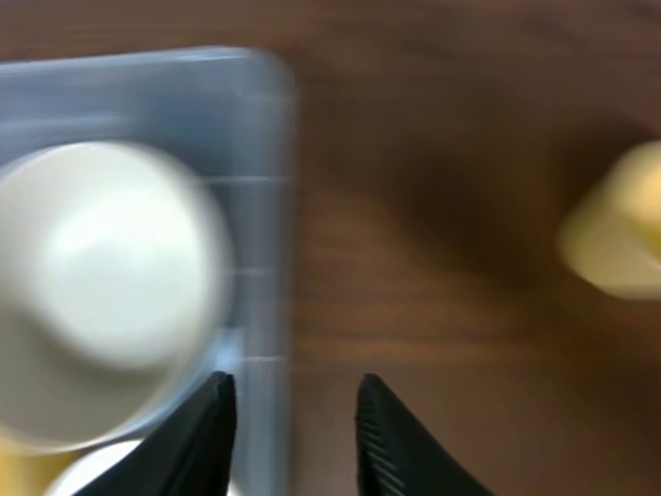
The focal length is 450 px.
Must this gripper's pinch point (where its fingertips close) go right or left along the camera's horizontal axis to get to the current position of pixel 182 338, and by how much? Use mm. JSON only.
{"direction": "left", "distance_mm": 89}

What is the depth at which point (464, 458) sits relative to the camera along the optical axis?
0.298m

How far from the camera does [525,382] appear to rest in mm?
309

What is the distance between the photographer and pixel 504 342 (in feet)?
1.034

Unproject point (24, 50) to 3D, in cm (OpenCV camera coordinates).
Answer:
(-28.1, -18.2, 38.2)

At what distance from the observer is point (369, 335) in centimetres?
31.8

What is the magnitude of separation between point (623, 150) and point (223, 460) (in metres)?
0.371

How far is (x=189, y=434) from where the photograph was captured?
0.064 metres

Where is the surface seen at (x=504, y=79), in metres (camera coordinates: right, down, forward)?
(0.137, -0.134, 0.367)

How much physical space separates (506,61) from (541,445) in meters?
0.286

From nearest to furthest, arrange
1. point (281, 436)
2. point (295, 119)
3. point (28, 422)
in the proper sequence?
1. point (28, 422)
2. point (281, 436)
3. point (295, 119)

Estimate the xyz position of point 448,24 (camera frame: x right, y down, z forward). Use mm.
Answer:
(97, -187, 381)

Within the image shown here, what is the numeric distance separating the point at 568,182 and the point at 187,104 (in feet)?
0.995

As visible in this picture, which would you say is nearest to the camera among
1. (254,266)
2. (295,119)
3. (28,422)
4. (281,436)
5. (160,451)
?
(160,451)

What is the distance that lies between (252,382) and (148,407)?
4.13 inches

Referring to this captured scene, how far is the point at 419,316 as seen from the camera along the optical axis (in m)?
0.321

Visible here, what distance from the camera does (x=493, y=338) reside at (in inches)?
12.45

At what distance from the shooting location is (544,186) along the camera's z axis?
0.343 metres

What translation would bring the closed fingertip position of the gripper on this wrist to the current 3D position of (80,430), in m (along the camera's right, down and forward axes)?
(-0.120, 0.060, 0.124)

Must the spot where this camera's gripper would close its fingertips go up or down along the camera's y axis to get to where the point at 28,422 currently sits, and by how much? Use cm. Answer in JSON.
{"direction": "down", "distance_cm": 5.8}

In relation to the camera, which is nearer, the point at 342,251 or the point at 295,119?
the point at 342,251

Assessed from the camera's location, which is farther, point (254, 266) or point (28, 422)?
point (254, 266)

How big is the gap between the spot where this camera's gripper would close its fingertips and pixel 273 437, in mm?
229

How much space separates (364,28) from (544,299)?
0.259 metres

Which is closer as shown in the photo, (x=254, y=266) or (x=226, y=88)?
(x=254, y=266)

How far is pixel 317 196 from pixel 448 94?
13.4cm

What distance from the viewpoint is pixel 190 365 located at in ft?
0.722
